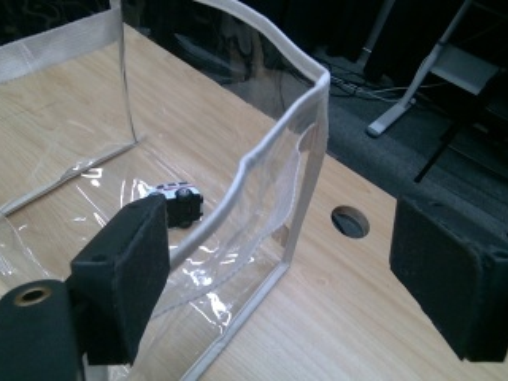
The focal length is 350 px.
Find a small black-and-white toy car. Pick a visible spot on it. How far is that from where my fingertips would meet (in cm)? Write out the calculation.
Where the fingertips would meet: pixel (277, 210), depth ≈ 11.2 cm
Small black-and-white toy car: pixel (181, 194), depth ≈ 34.7 cm
Forward = object depth − fingertip depth = 34.7 − 11.2 = 23.5 cm
Right of the fingertips ≈ -7.8 cm
Down from the fingertips ≈ -0.2 cm
Distance = √(forward² + right² + down²) = √(23.5² + (-7.8)² + (-0.2)²) = 24.8 cm
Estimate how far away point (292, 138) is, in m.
0.203
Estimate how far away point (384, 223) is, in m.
0.437
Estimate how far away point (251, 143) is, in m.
0.483
